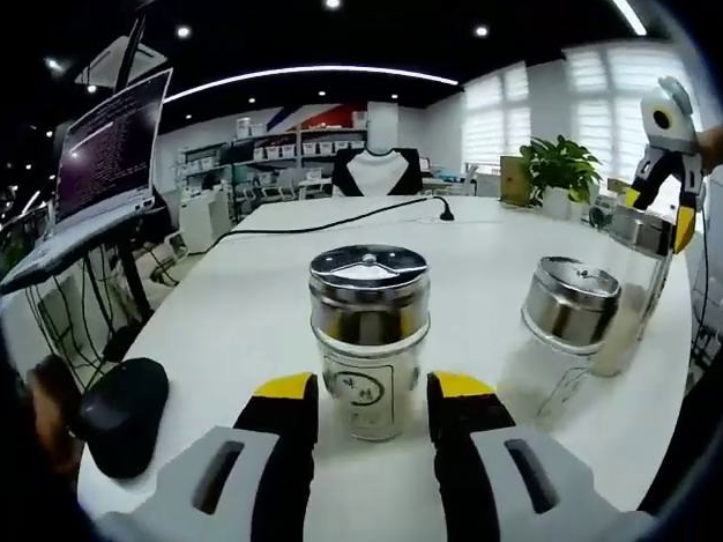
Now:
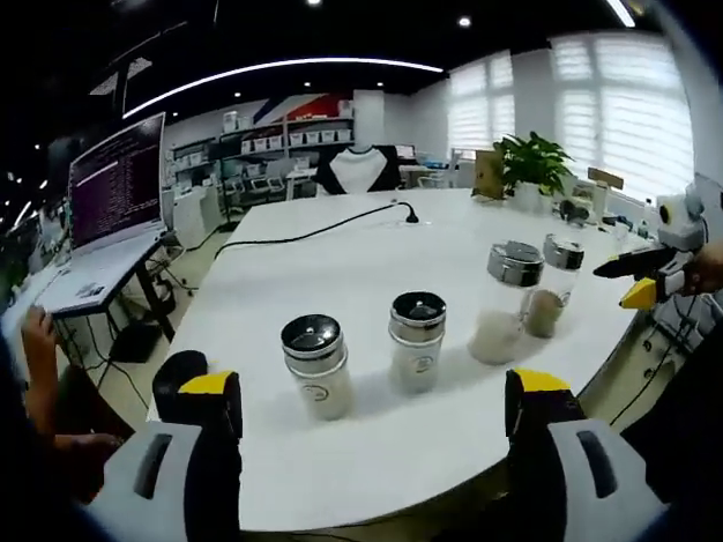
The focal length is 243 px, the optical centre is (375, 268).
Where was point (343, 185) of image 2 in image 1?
[361, 188]
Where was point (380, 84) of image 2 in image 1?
[394, 97]
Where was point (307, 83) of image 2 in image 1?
[322, 92]
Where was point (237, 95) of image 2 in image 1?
[251, 101]
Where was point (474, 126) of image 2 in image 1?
[489, 140]
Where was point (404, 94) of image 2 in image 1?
[418, 107]
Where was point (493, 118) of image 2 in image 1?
[509, 131]
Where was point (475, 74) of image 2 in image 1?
[490, 87]
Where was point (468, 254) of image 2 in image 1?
[521, 252]
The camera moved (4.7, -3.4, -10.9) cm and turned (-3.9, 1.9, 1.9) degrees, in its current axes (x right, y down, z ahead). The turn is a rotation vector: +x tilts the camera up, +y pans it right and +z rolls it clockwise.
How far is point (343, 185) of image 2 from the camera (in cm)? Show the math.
Same point in image 1: (361, 188)
Lens distortion: small
Corrected for the turn = (361, 188) rotated by (3.9, -1.9, -1.9) degrees = (349, 170)
Parallax in y = 170 − 185 = -15 px
Pixels from centre = 170 − 268 = -98 px
Depth = (focal length × move down − pixels from centre × move ahead) / parallax = (243 × (-3.4) − (-98) × (-10.9)) / (-15) = (-826.2 − 1068.2) / (-15) = -1894.4 / (-15) = 126.3 cm
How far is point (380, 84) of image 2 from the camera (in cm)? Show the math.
Same point in image 1: (394, 97)
Lens distortion: too large to triangulate
Depth by eye ≈ 425.1 cm
